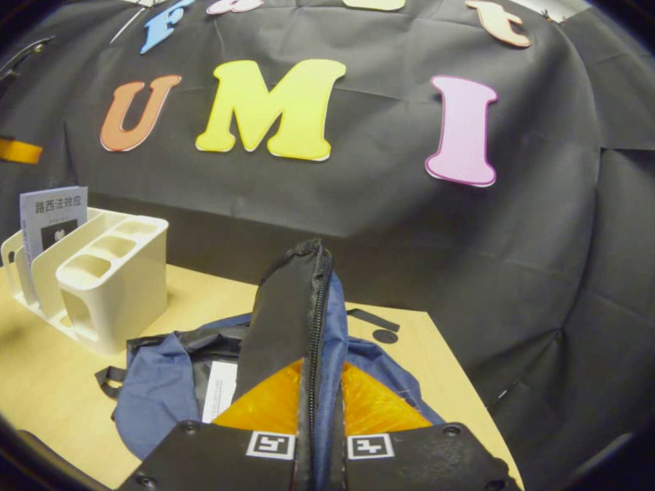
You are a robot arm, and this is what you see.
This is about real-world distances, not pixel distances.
### Report the point-to-point distance between the spot at pixel x=121, y=107 and the spot at pixel x=225, y=329.
0.875 meters

### Report the depth value at the pen-holder block at x=110, y=291.
0.286 meters

### In this picture, how far from the camera is the spot at pixel x=358, y=222?
0.605 meters

### How distant is the spot at pixel x=483, y=231 from the pen-holder block at x=110, y=291?
0.726 meters

### So how far away from us is the spot at pixel x=121, y=107 in this picture?
0.594 meters

### Work out which of the spot at pixel x=483, y=231 and the spot at pixel x=225, y=329 is closer to the camera.
The spot at pixel x=225, y=329

### Tell me how far it is between the spot at pixel x=365, y=264 and the spot at pixel x=343, y=161.
0.271 meters

